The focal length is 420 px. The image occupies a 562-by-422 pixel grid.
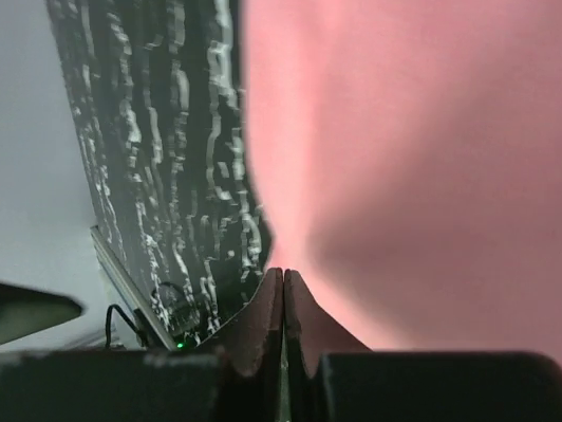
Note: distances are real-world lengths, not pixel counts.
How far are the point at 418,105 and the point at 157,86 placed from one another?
0.816 feet

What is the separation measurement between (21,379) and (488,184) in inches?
4.77

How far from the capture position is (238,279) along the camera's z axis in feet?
1.05

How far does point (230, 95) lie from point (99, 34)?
0.23 m

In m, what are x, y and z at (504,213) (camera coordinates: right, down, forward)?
(0.066, 0.001, 0.120)

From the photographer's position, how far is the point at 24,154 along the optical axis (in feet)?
2.05

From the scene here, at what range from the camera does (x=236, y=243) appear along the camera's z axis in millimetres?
302

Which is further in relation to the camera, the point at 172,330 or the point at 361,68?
the point at 172,330

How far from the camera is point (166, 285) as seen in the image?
485 millimetres

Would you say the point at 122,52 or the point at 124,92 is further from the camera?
the point at 124,92

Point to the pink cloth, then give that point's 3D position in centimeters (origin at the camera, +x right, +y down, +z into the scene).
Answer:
(443, 142), at (4.9, -2.1, 12.5)

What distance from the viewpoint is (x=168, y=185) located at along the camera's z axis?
37.4 centimetres

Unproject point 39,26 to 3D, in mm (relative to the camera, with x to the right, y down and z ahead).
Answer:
(-317, -242, 549)

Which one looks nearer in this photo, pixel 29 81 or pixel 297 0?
pixel 297 0

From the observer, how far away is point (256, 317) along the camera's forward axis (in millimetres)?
95

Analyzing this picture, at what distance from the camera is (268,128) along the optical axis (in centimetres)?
17.4

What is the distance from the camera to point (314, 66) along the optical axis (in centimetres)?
14.7

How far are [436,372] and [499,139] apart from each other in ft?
0.33
